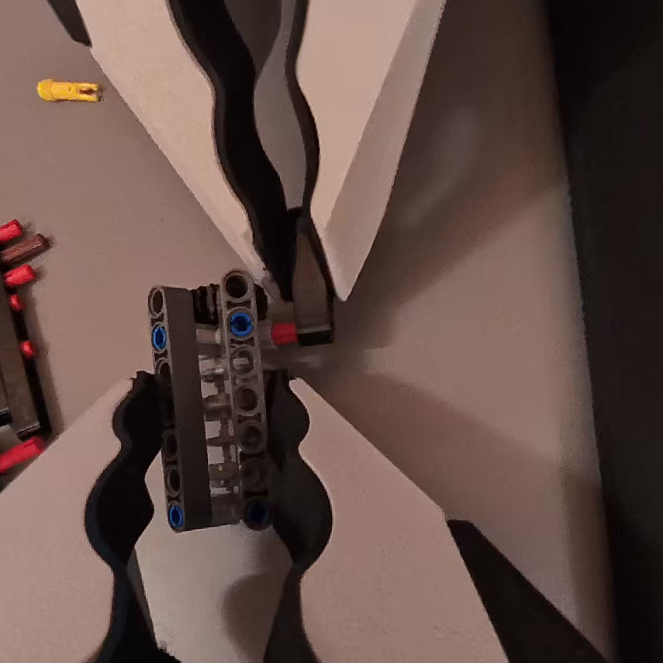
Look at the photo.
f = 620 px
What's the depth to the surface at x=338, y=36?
~11.4 cm.
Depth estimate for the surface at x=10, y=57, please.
~21.8 cm.
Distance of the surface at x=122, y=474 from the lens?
~9.7 cm.
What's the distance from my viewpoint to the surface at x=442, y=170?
~17.4 cm.
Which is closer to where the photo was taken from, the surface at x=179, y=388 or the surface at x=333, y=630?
The surface at x=333, y=630.
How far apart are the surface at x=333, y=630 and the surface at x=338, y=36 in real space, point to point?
~9.2 cm.
